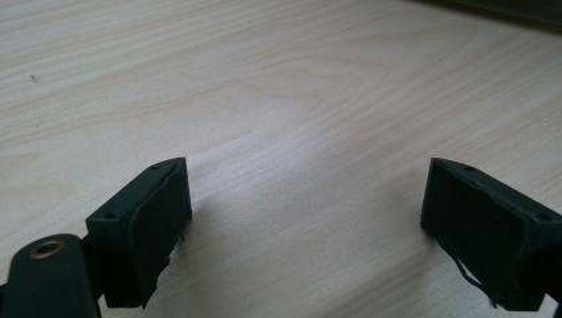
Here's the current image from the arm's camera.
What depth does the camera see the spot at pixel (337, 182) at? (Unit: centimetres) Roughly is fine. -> 11 centimetres
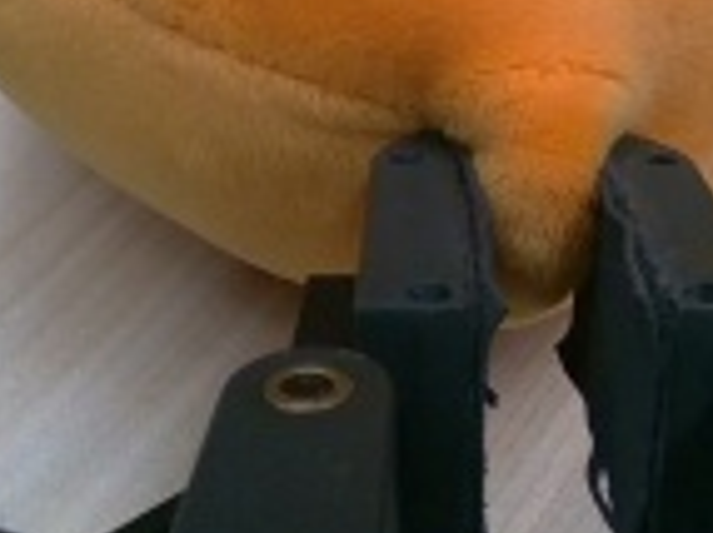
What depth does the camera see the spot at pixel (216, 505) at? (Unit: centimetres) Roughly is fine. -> 6 centimetres
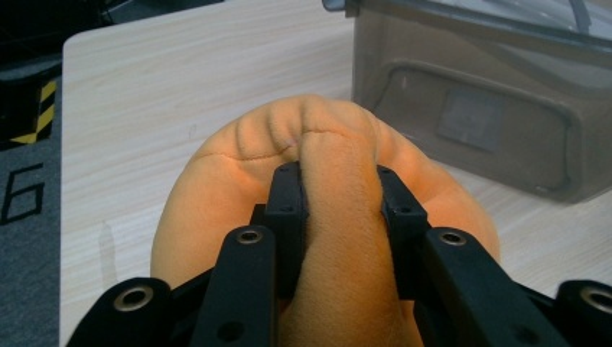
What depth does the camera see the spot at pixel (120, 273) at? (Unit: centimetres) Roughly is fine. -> 21 centimetres
